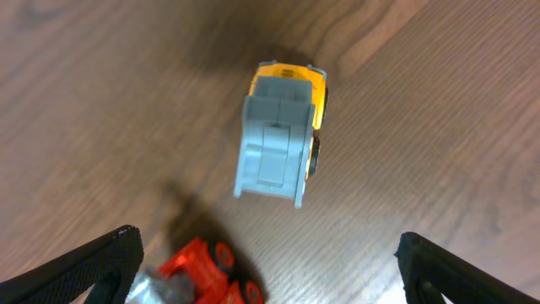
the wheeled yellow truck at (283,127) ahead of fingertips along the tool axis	8.7 cm.
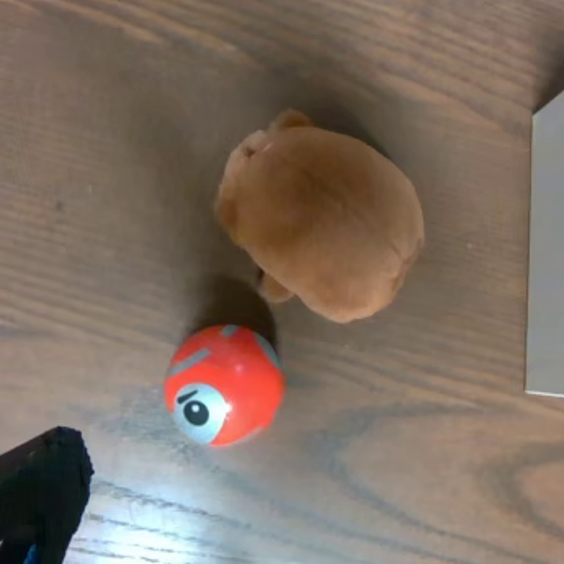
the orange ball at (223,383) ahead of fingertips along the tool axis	12.2 cm.
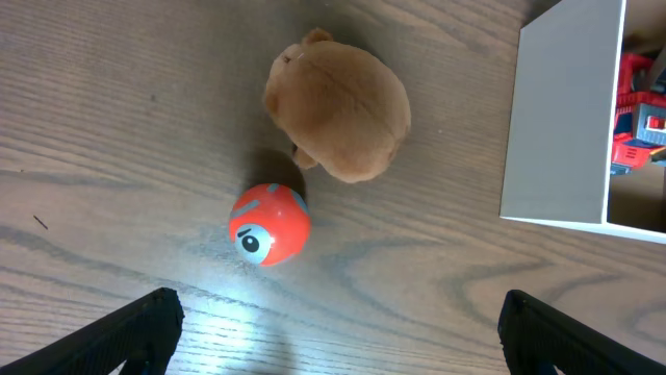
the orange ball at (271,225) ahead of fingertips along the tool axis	11.7 cm.
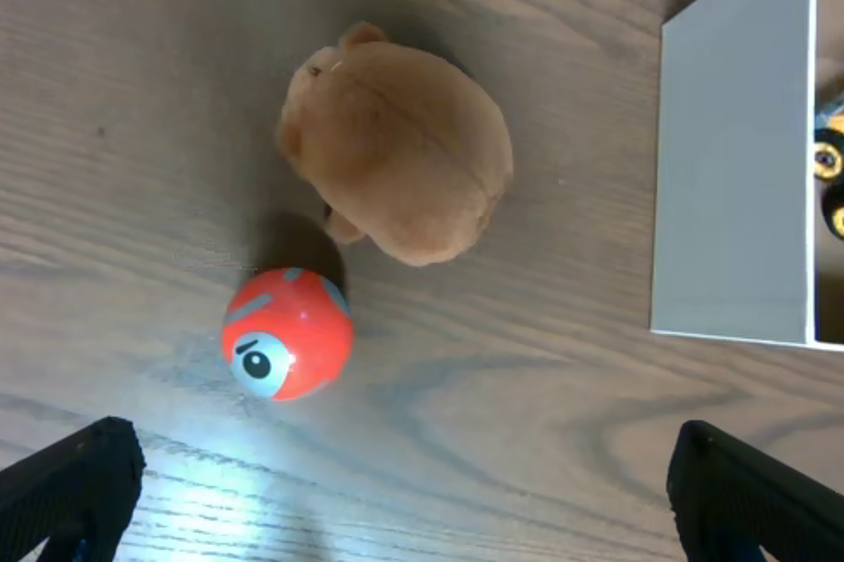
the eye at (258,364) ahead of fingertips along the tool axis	11.5 cm.
